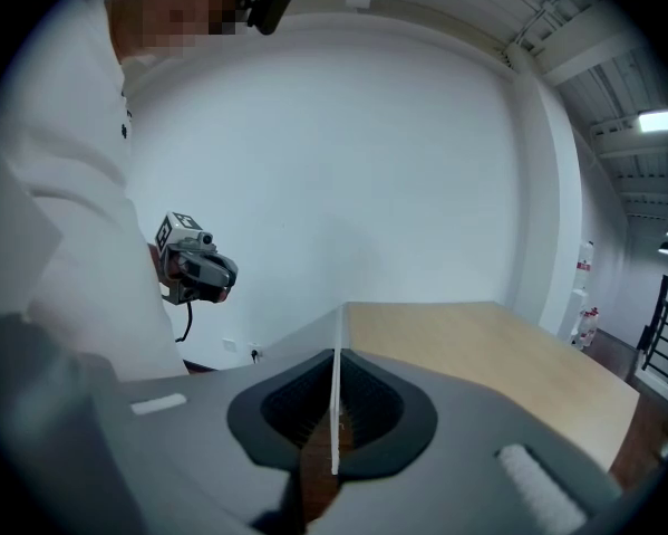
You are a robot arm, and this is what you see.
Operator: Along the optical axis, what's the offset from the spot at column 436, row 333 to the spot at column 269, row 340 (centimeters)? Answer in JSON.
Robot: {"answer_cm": 42.3}
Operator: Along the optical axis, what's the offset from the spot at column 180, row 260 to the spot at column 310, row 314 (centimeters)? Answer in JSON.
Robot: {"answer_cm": 70.6}
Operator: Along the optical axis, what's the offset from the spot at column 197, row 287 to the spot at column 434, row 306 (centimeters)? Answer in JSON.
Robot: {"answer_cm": 56.0}
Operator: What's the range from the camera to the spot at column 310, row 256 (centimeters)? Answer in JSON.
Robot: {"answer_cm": 88.2}
